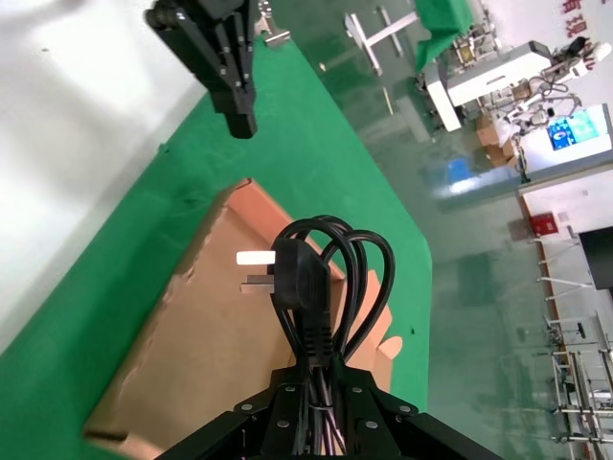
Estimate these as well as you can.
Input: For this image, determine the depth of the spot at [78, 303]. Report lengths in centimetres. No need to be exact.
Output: I'd estimate 27 centimetres.
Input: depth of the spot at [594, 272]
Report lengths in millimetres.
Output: About 5020 millimetres from the camera.
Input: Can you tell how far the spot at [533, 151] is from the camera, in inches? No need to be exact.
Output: Approximately 211 inches.
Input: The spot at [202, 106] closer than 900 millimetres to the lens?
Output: yes
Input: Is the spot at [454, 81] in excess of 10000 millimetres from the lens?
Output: no
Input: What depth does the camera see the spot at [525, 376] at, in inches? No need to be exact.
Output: 151 inches from the camera.
